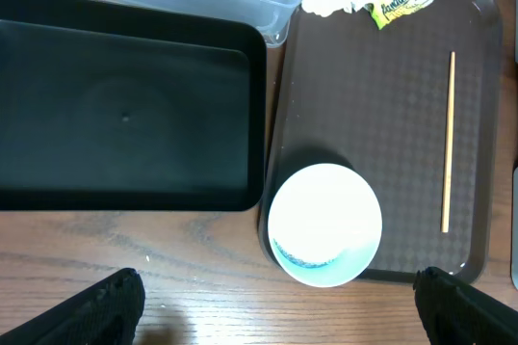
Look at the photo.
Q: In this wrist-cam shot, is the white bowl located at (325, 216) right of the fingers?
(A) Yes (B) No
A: (A) Yes
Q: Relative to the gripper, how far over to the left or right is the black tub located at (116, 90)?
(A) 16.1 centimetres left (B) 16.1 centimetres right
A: (A) 16.1 centimetres left
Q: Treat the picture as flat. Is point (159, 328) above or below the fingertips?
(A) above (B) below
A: (B) below
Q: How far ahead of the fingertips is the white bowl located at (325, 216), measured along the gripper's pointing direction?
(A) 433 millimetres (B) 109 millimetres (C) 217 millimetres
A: (C) 217 millimetres
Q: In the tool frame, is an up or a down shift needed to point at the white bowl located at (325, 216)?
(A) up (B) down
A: (B) down
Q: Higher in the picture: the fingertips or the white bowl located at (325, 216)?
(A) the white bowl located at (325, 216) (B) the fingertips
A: (A) the white bowl located at (325, 216)
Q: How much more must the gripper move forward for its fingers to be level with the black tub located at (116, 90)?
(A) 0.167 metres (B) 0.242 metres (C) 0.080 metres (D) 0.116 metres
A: (B) 0.242 metres
